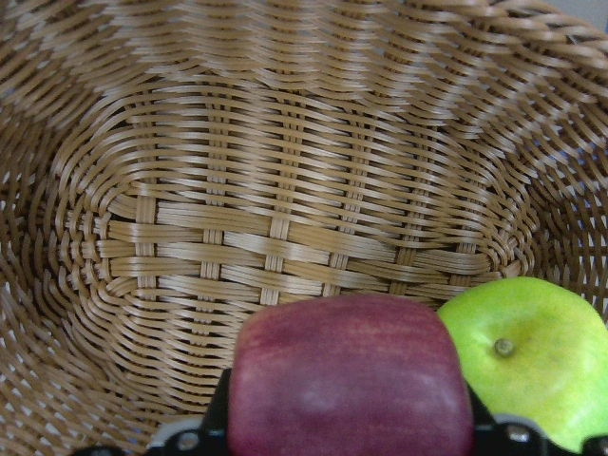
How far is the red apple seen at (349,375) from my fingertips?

~0.031 meters

